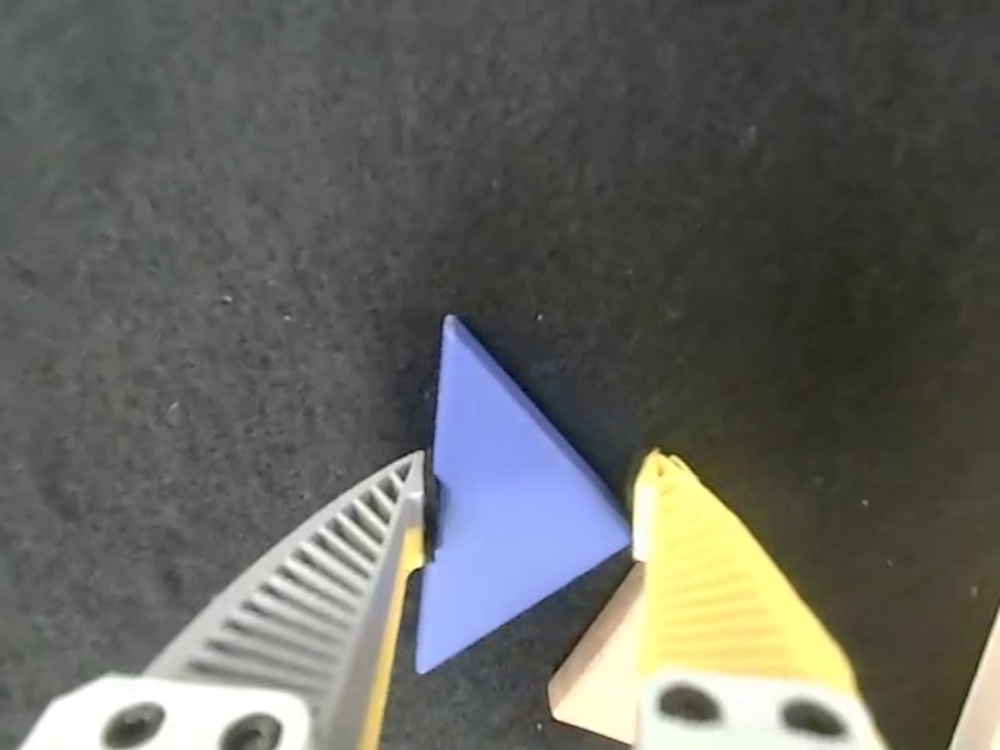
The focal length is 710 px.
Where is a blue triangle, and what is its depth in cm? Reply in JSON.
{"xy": [528, 519], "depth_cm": 11.2}
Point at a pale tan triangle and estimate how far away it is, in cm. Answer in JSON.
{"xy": [596, 686], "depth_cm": 12.6}
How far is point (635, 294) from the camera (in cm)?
9.9
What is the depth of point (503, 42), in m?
0.086
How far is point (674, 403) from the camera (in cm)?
10.6
